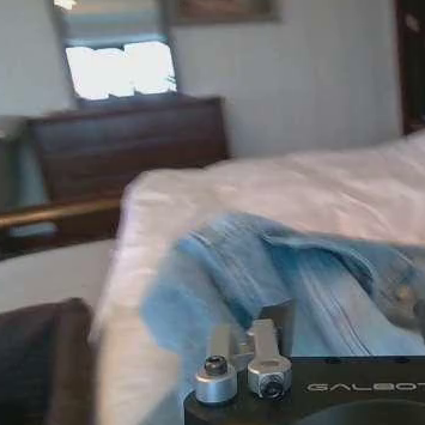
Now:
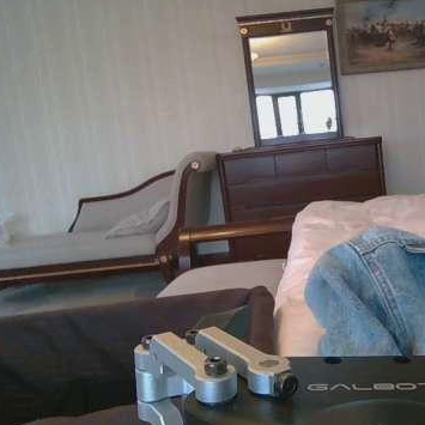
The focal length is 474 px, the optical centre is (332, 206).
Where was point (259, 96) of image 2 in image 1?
[72, 48]
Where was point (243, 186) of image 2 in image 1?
[63, 154]
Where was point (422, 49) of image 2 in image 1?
[258, 1]
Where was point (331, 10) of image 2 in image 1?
out of view
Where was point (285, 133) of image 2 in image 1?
[110, 92]
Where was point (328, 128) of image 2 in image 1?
[160, 86]
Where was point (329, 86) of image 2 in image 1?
[158, 38]
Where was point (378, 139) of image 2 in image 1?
[218, 98]
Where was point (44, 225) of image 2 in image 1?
out of view
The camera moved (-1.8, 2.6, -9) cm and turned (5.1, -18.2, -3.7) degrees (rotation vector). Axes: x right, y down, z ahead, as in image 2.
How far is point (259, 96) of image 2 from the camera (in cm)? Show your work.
Match in image 1: (72, 48)
Lens distortion: small
Corrected for the turn = (72, 48) rotated by (-5.1, 18.2, 3.7) degrees = (255, 98)
Parallax in x = 255 - 259 = -4 px, too small to triangulate
Estimated depth: about 358.9 cm
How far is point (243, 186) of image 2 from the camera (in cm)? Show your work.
Match in image 1: (63, 154)
Lens distortion: small
Corrected for the turn = (63, 154) rotated by (-5.1, 18.2, 3.7) degrees = (240, 189)
Parallax in x = 240 - 243 = -3 px, too small to triangulate
Estimated depth: about 325.5 cm
